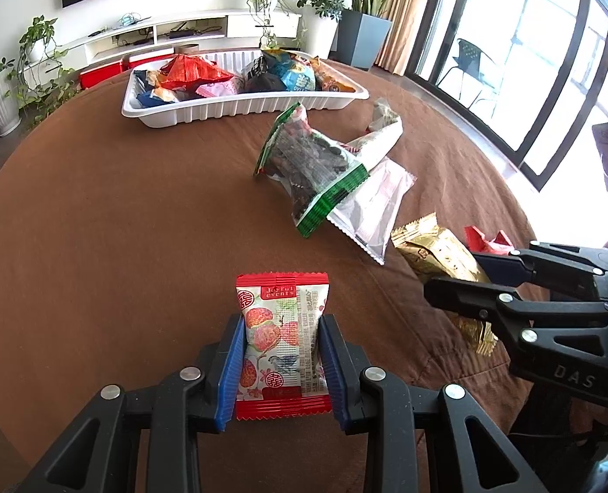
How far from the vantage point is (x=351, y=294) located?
0.166 m

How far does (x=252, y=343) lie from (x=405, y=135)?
0.320m

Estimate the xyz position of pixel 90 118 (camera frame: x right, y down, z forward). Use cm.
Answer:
(-26.0, -16.4, 22.8)

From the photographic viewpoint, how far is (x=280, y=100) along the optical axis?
0.271 metres

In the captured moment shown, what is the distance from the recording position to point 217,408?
0.062 meters

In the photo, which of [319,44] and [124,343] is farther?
[319,44]

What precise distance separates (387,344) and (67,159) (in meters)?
0.324

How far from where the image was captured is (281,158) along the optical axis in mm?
179

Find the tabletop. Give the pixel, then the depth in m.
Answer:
(114, 236), 0.154 m

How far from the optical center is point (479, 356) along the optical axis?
0.504ft

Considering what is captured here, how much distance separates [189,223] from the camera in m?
0.174

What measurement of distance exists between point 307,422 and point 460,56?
10.671ft

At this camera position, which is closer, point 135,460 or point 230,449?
point 135,460

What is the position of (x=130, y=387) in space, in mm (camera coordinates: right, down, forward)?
(-89, 73, 104)

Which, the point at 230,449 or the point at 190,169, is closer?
the point at 230,449

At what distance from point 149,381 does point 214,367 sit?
69 mm

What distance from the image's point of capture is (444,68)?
220.5cm

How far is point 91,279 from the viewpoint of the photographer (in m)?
0.130

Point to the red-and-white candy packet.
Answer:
(282, 341)
